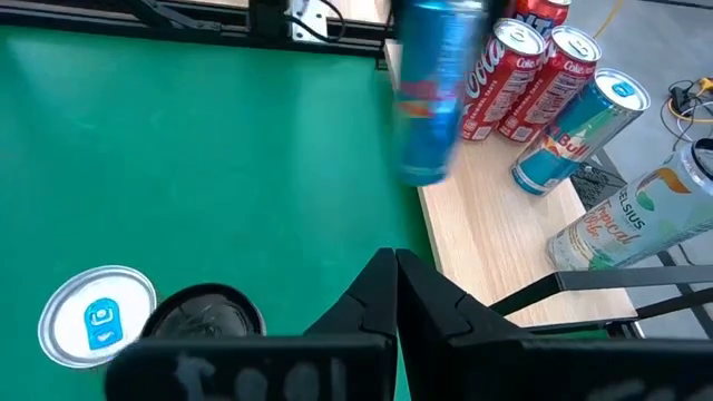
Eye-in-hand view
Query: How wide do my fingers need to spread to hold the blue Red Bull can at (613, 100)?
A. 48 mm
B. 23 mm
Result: A
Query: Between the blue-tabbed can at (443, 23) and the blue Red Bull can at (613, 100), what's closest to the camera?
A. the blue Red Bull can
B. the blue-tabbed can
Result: B
